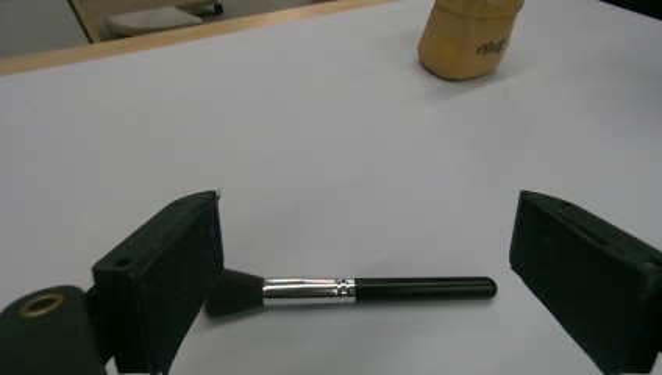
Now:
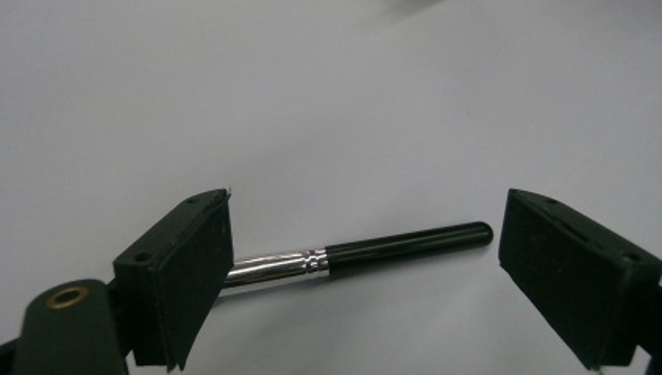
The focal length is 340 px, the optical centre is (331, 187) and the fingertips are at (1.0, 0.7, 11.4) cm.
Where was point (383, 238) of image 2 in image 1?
[400, 278]
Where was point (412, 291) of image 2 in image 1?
[422, 327]
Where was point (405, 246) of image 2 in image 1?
[419, 287]
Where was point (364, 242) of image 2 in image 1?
[384, 280]
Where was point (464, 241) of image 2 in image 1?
[471, 291]
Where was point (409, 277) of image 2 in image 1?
[421, 315]
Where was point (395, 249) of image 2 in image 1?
[411, 289]
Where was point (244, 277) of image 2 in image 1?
[282, 291]
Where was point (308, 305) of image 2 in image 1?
[333, 324]
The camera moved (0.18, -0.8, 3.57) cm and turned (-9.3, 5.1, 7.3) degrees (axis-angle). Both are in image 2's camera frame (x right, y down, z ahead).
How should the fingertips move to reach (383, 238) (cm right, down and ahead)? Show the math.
Match in image 1: (400, 278)
Lens distortion: small
Corrected for the turn = (400, 278) rotated by (9.3, -5.1, -7.3) degrees = (375, 213)
Shift in y = 213 - 238 = -25 px
Pixels from centre = 213 - 187 = 26 px
Depth = (focal length * move down - pixels from centre * move ahead) / shift = (340 * (-0.8) - 26 * 3.57) / (-25) = (-272 - 92.82) / (-25) = -364.82 / (-25) = 14.6 cm
Right of the camera = (x - centre x) * depth / focal length = (383 - 331) * 14.6 / 340 = 2.2 cm
Down from the camera = (y - centre y) * depth / focal length = (238 - 187) * 14.6 / 340 = 2.2 cm
Offset = (right, down, depth) - fingertips = (2.2, 2.2, 14.6) - (1.0, 0.7, 11.4) = (1.2, 1.5, 3.2) cm
Between the fingers? no
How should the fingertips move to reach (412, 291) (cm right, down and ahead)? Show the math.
Match in image 1: (422, 327)
Lens distortion: small
Corrected for the turn = (422, 327) rotated by (9.3, -5.1, -7.3) degrees = (399, 254)
Shift in y = 254 - 291 = -37 px
Pixels from centre = 254 - 187 = 67 px
Depth = (focal length * move down - pixels from centre * move ahead) / shift = (340 * (-0.8) - 67 * 3.57) / (-37) = (-272 - 239.19) / (-37) = -511.19 / (-37) = 13.8 cm
Right of the camera = (x - centre x) * depth / focal length = (412 - 331) * 13.8 / 340 = 3.3 cm
Down from the camera = (y - centre y) * depth / focal length = (291 - 187) * 13.8 / 340 = 4.2 cm
Offset = (right, down, depth) - fingertips = (3.3, 4.2, 13.8) - (1.0, 0.7, 11.4) = (2.3, 3.5, 2.4) cm
Between the fingers? no
